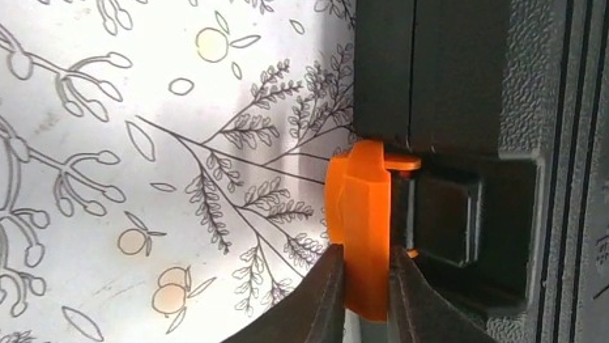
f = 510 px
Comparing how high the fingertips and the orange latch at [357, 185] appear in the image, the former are lower.
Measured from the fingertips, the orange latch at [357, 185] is 29 millimeters away.
